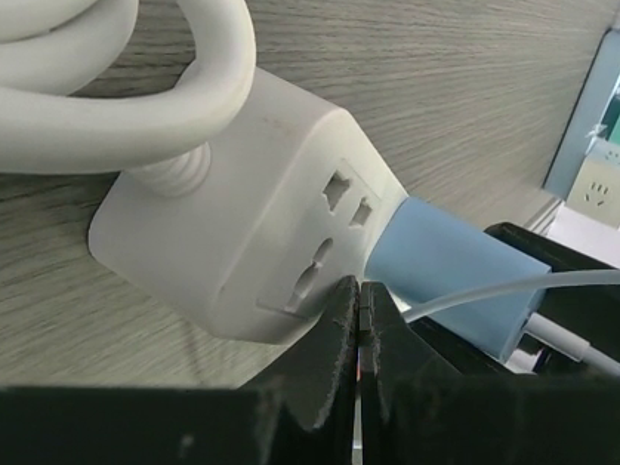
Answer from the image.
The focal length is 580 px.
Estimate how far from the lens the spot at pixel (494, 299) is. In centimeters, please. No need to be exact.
14
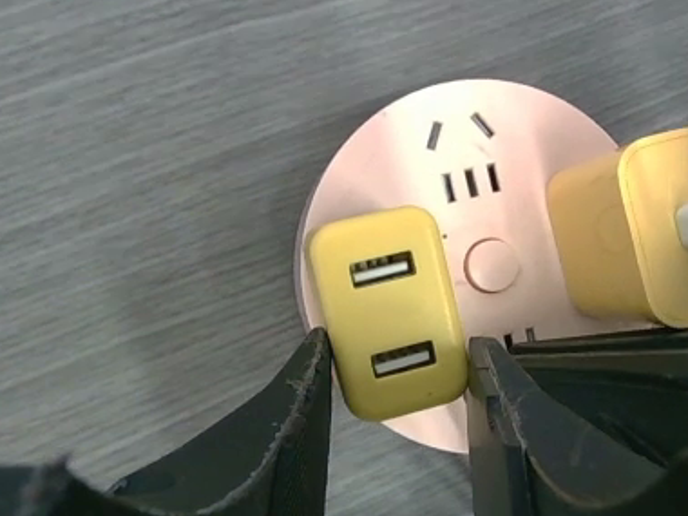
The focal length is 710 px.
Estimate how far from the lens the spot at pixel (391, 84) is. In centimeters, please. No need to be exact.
21
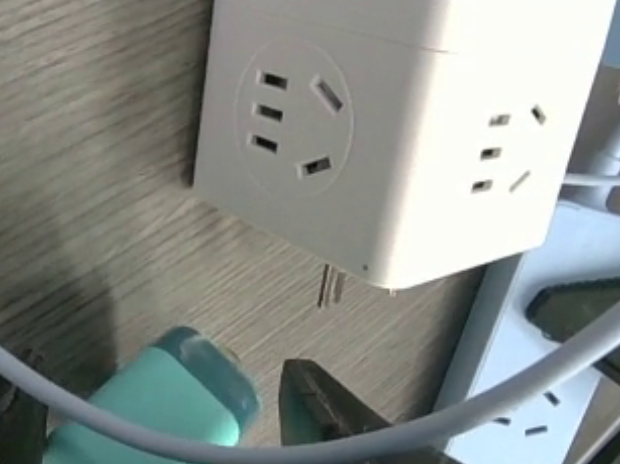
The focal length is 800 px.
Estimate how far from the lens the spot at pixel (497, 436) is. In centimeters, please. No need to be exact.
29
